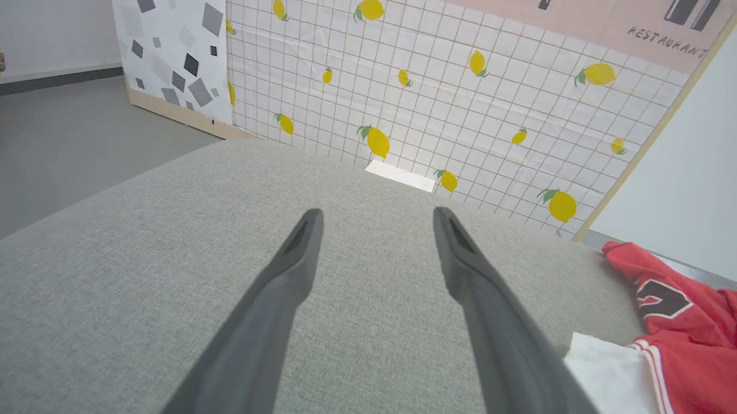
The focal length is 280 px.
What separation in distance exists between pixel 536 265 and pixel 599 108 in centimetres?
63.2

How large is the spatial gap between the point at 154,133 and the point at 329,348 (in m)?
1.26

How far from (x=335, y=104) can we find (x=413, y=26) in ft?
1.07

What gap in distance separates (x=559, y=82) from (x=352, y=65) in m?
0.56

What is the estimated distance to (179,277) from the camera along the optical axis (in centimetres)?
21.0

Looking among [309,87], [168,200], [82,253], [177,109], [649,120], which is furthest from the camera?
[177,109]

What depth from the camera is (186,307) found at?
0.628ft

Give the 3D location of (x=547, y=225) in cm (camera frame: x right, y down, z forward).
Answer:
(56.7, 8.8, 87.0)

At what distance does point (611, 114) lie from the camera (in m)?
0.69

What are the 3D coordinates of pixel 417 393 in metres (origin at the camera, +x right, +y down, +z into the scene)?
(0.031, 0.124, 0.173)

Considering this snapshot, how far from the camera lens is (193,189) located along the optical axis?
0.31 meters

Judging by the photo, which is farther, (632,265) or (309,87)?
(309,87)

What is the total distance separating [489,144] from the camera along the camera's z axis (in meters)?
0.82

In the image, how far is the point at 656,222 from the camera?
93.4 centimetres

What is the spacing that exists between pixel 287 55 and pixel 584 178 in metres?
0.96

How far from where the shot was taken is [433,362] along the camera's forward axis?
0.19m

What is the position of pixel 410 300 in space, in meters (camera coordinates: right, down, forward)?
(0.035, 0.085, 0.230)

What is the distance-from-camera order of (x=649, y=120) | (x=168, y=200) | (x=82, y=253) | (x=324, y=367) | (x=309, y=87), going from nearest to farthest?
1. (x=324, y=367)
2. (x=82, y=253)
3. (x=168, y=200)
4. (x=649, y=120)
5. (x=309, y=87)

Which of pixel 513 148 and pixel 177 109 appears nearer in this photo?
pixel 513 148

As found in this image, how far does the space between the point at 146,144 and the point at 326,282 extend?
113.8 centimetres

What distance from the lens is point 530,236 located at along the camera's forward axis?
36.0 cm

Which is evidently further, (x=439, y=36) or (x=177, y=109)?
(x=177, y=109)

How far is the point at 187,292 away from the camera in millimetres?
201
